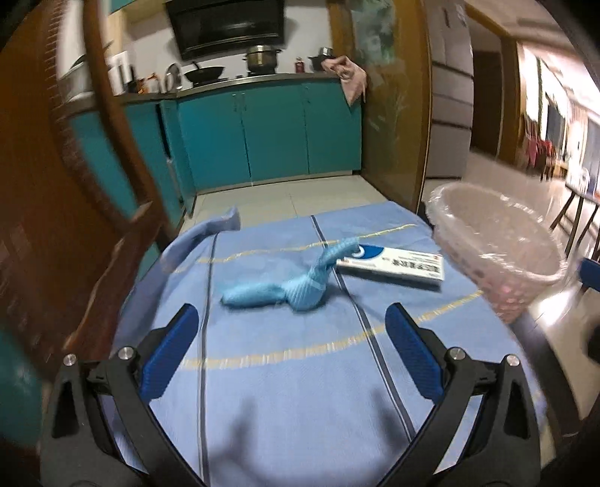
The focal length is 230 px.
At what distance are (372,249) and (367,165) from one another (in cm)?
148.9

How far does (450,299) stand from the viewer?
20.4 cm

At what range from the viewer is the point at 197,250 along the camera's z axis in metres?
0.328

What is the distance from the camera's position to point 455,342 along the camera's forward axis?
162 millimetres

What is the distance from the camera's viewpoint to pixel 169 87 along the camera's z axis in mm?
1367

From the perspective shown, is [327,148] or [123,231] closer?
[123,231]

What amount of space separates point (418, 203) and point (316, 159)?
0.804m

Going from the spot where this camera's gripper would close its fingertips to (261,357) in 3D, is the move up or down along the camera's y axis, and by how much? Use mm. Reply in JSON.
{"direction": "down", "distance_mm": 70}

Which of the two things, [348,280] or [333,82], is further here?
[333,82]

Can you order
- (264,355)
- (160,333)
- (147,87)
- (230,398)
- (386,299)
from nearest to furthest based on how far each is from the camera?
1. (160,333)
2. (230,398)
3. (264,355)
4. (386,299)
5. (147,87)

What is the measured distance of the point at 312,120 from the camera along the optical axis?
1403mm

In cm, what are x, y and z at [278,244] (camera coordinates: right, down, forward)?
(-1.7, 0.4, 32.1)

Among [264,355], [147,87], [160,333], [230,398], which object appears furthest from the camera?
[147,87]

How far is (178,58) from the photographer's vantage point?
1.300 meters

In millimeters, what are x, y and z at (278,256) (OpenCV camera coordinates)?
(-16, 19, 301)

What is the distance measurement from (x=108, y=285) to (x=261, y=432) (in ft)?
0.600

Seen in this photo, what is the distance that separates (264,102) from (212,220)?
125.5 cm

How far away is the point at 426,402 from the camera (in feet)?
0.416

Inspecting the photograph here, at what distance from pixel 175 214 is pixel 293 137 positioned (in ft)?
2.995

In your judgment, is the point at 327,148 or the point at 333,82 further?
the point at 327,148

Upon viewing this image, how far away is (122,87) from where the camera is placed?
64.7 cm

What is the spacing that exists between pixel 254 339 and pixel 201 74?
173.2 centimetres

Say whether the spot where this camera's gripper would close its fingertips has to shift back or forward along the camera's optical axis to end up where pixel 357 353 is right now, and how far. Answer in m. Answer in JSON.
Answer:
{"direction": "forward", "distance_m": 0.049}

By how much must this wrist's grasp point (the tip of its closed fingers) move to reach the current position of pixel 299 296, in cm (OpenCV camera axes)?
(0.9, 1.8, 8.8)

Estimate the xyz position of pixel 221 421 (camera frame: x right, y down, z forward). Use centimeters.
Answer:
(-5.6, 14.5, 13.8)

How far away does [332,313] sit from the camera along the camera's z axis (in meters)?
0.218

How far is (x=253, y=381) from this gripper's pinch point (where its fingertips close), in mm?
98
